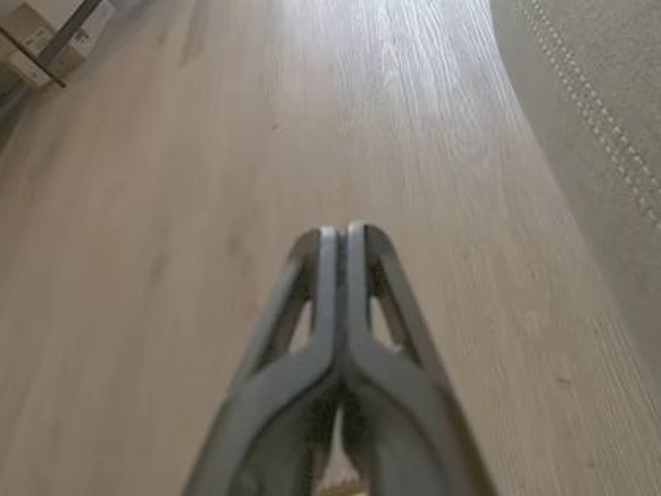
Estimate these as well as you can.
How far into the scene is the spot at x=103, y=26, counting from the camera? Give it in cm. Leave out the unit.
247.8
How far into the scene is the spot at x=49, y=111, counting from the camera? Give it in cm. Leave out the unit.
224.0
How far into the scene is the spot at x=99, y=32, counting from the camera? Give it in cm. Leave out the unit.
244.9
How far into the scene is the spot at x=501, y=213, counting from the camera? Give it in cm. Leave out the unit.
80.2
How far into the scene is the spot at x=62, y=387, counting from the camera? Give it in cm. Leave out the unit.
119.4
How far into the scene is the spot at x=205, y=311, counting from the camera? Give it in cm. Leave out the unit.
105.8
